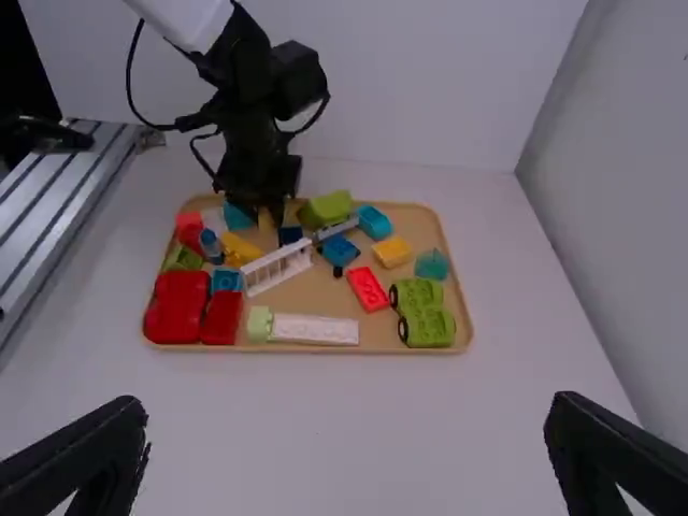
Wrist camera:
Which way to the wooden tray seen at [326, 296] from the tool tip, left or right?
left

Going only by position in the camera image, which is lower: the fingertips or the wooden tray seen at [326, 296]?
the fingertips

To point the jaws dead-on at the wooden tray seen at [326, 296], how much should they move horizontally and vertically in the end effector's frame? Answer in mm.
left 26 mm and down 193 mm

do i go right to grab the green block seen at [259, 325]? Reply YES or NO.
NO

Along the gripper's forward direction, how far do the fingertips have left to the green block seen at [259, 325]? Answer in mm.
305 mm

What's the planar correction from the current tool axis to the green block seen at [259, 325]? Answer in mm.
left 93 mm and down 183 mm

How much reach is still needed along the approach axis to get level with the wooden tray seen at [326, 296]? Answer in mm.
383 mm

